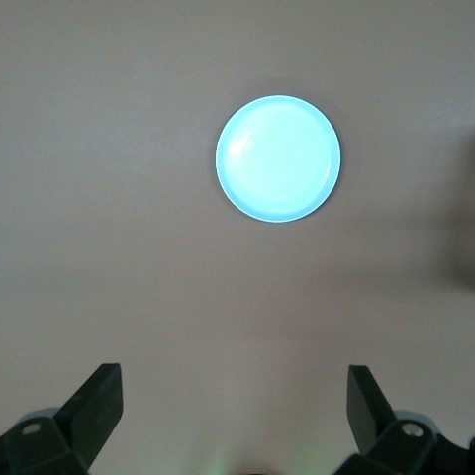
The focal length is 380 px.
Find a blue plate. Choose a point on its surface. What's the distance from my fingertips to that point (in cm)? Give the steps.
Where the fingertips would meet: pixel (234, 386), depth ≈ 16.4 cm
Blue plate: pixel (278, 152), depth ≈ 57.9 cm
Ahead = object depth - fingertip depth = 57.9 - 16.4 = 41.5 cm
Right of the fingertips ≈ 4.1 cm
Down from the fingertips ≈ -19.6 cm
Straight-line distance = √(ahead² + right² + down²) = √(41.5² + 4.1² + (-19.6)²) = 46.1 cm
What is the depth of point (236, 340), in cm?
64.9
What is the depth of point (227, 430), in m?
0.682
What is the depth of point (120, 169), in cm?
61.2
